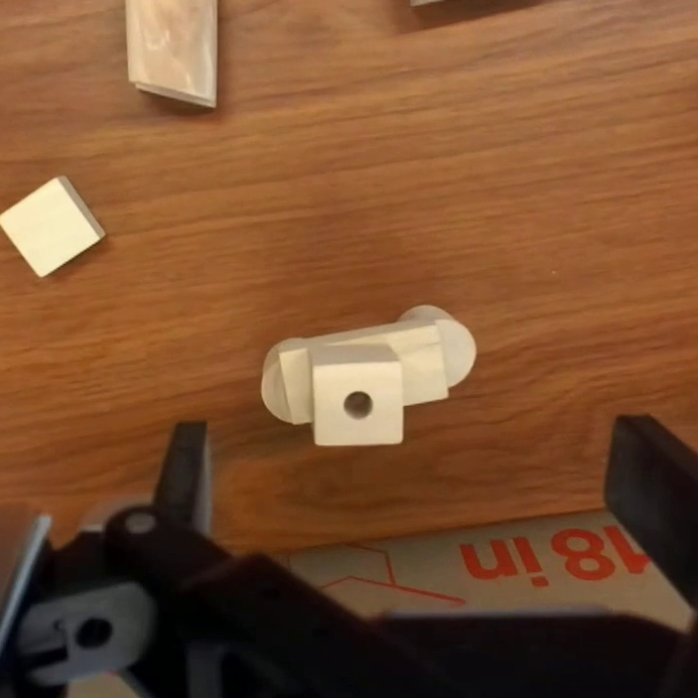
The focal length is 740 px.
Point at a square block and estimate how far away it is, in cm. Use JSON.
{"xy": [48, 223], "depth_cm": 29.4}
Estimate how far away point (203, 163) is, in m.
0.302
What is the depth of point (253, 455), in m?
0.333
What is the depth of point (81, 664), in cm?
11.5
